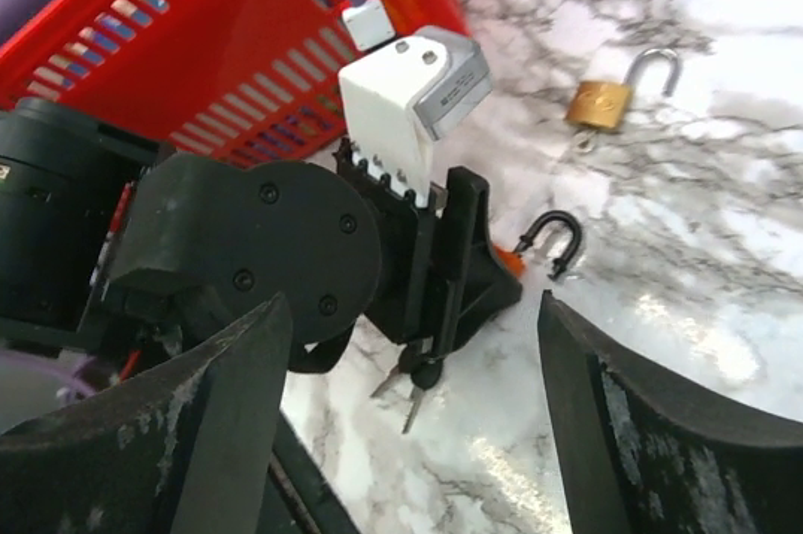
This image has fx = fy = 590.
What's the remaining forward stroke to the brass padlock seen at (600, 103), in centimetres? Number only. 23.1
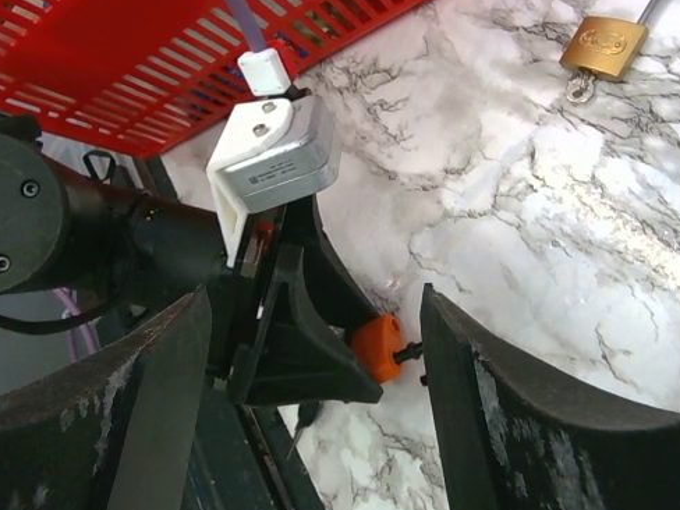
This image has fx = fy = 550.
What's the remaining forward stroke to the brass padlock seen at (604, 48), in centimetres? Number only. 19.2
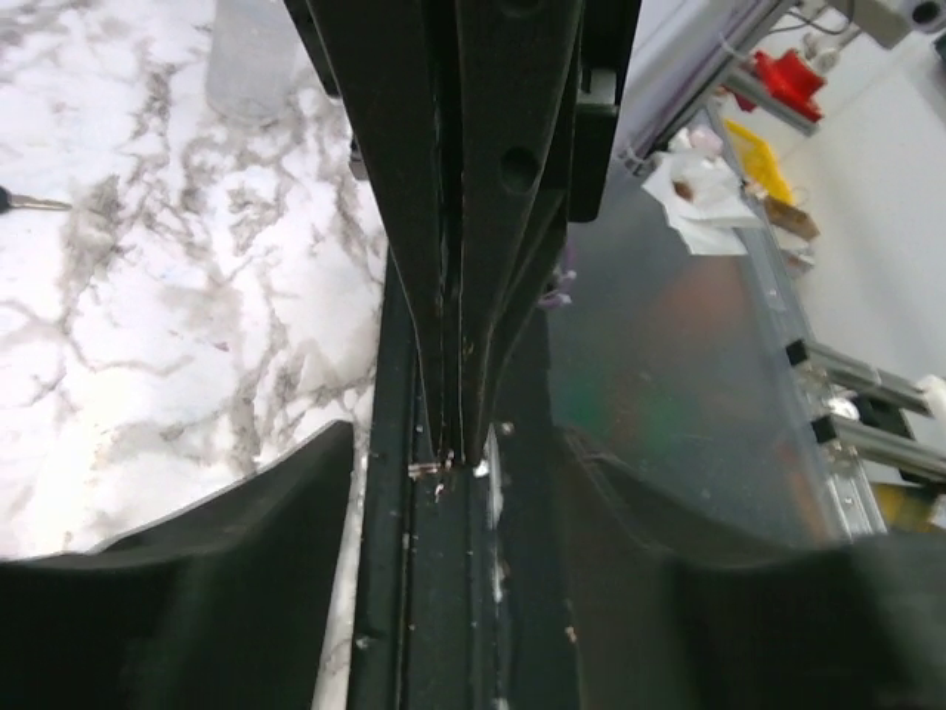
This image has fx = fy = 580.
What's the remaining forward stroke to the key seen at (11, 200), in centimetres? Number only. 23.3
